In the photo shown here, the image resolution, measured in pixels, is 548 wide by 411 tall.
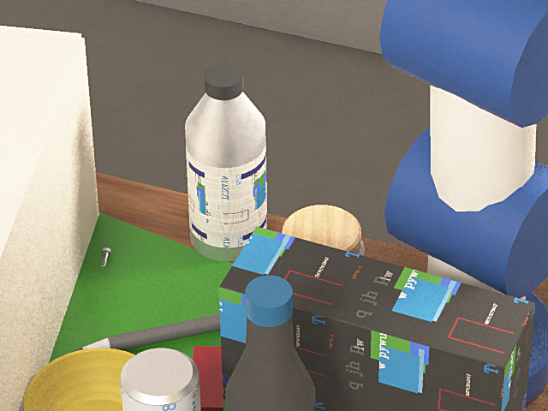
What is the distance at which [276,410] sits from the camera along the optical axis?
1.44 meters

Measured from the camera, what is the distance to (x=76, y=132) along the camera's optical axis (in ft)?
5.55

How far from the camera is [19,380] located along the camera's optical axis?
1592 millimetres

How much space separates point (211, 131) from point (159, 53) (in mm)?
1832

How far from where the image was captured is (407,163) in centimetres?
155.5

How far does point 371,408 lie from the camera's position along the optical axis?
1.53 m

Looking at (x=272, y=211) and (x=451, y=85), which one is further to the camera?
(x=272, y=211)

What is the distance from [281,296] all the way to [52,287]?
0.32m

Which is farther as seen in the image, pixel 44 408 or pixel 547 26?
pixel 44 408

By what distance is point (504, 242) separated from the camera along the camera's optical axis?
1.51 metres

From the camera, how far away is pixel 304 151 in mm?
3317

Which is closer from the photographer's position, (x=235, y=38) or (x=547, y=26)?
(x=547, y=26)

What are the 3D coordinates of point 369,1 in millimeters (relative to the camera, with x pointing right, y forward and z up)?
(148, 3427, 318)

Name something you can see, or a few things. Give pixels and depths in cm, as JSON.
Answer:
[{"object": "bottle", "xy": [225, 166], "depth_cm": 169.4}]

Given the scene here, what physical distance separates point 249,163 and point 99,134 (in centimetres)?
167.2

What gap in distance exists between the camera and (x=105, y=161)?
330.5 cm

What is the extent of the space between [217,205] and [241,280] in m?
0.21

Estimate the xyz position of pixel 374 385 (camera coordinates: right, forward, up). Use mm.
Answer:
(69, 1511, -124)
